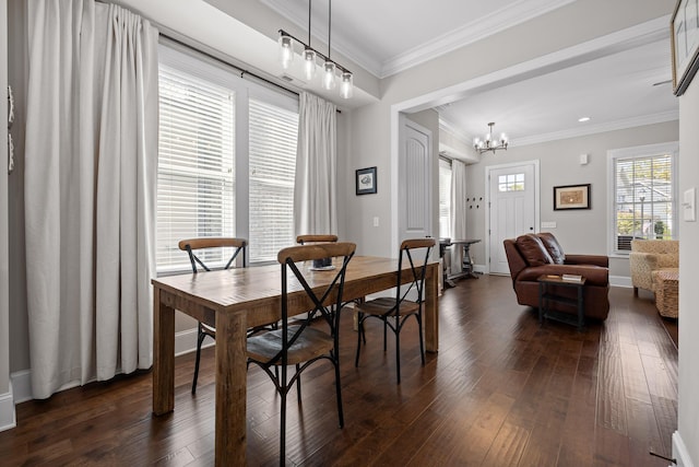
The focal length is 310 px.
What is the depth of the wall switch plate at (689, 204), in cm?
113.2
